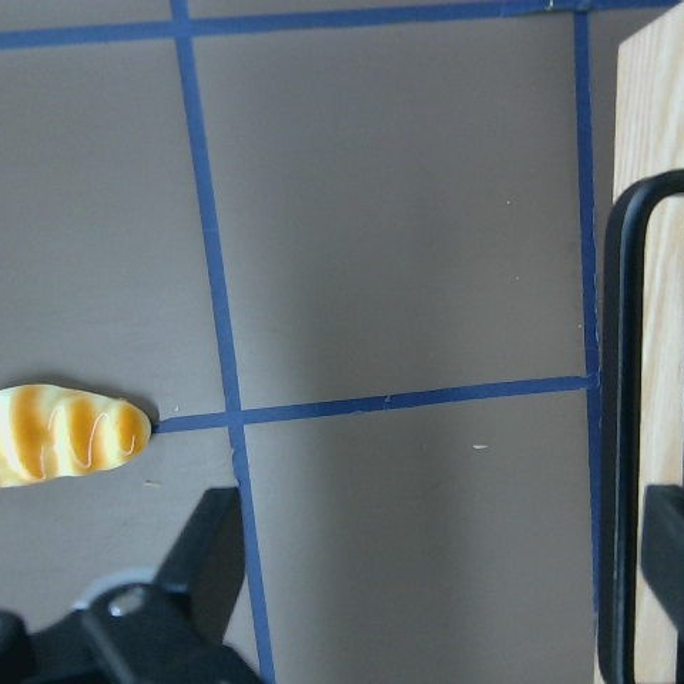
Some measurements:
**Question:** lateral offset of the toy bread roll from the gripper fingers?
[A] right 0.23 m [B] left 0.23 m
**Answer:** B

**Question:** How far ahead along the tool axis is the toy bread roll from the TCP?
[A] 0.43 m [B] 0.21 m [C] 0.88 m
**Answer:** B

